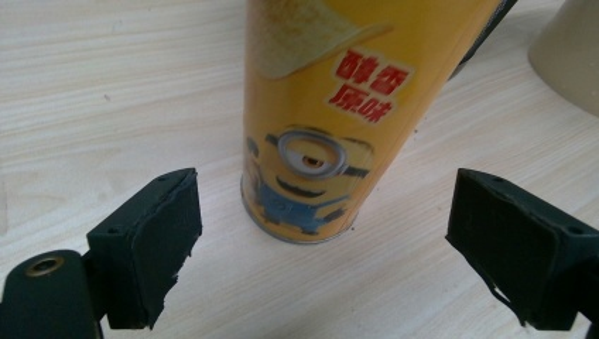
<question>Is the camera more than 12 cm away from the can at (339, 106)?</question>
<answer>no</answer>
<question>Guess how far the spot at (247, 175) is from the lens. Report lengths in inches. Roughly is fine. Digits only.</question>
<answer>6</answer>
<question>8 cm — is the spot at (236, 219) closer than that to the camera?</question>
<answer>no</answer>
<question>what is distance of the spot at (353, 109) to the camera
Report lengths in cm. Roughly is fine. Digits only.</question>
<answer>8</answer>
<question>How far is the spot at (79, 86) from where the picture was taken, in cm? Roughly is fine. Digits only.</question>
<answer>20</answer>
